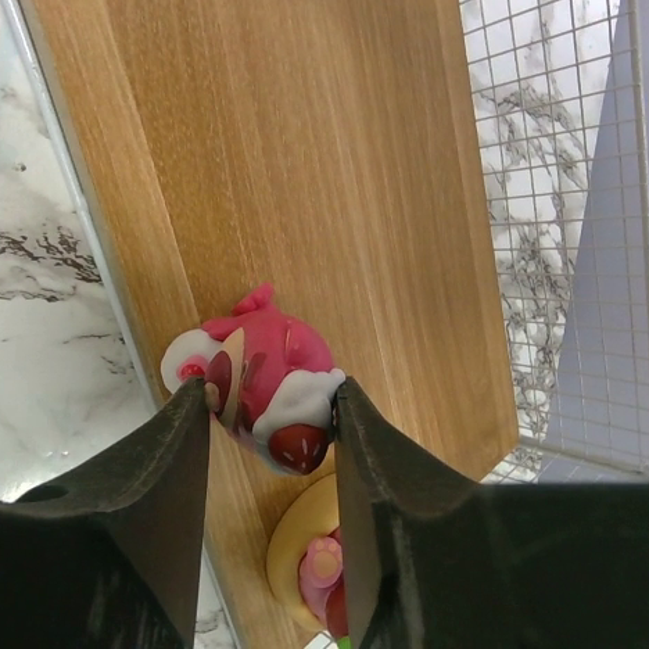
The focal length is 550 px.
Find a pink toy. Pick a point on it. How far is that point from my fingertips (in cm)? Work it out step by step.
Where the fingertips would meet: pixel (274, 391), depth: about 14.9 cm
Pink toy: pixel (269, 370), depth: about 13.5 cm
Ahead = object depth - fingertip depth = 13.5 - 14.9 = -1.4 cm
Right of the fingertips: about -0.1 cm
Down from the fingertips: about -0.7 cm
Distance = sqrt(ahead^2 + right^2 + down^2) = sqrt((-1.4)^2 + (-0.1)^2 + (-0.7)^2) = 1.6 cm
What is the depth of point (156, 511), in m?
0.08
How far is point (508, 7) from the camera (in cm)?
28.9
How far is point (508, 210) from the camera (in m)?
0.30
